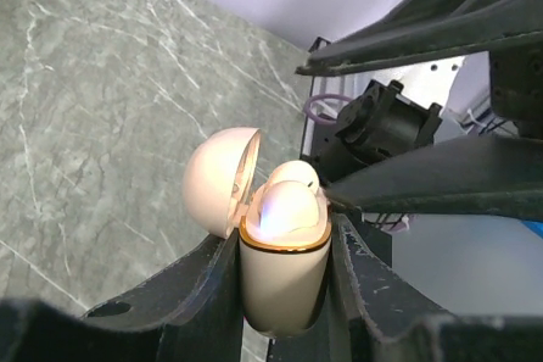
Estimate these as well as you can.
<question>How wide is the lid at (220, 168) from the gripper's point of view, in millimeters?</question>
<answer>16 millimeters</answer>
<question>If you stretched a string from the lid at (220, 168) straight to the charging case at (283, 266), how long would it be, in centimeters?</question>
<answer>2.6 centimeters</answer>
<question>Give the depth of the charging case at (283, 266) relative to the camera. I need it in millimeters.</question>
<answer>106 millimeters</answer>
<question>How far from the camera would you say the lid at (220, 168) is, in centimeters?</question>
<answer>10.9 centimeters</answer>
